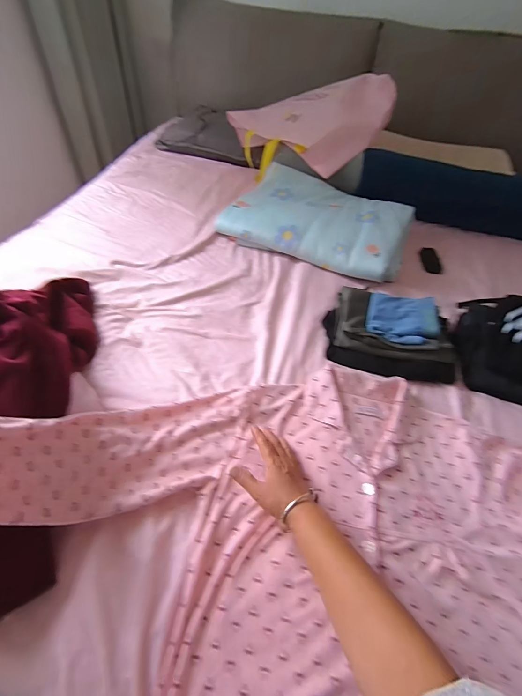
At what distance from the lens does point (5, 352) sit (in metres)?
0.460

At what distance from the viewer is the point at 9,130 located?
1354 millimetres

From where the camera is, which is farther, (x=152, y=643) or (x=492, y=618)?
(x=492, y=618)

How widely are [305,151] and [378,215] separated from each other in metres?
0.342

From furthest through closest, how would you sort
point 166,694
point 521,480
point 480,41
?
point 480,41
point 521,480
point 166,694

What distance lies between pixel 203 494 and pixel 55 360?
31.3cm

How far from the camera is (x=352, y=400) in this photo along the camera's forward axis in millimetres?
621

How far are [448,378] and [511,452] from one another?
0.167m

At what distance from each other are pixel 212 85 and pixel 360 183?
851 mm

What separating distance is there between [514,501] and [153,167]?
1.485m

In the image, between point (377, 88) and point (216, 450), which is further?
point (377, 88)

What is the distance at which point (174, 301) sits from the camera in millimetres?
761

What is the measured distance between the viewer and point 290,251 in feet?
2.963

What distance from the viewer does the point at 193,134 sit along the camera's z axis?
51.15 inches

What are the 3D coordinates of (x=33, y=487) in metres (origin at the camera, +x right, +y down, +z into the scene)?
(-0.286, 0.176, 0.409)

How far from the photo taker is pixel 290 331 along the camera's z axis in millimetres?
730

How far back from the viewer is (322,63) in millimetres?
1348

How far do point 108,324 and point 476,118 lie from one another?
1836 millimetres

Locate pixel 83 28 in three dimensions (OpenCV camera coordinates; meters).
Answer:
(-0.712, -1.279, 1.302)

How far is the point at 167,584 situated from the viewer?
42.7cm

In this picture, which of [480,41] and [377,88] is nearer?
[377,88]

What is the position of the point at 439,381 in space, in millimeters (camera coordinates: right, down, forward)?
(373, 69, 679)

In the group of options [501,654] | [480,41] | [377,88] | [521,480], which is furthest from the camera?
[480,41]
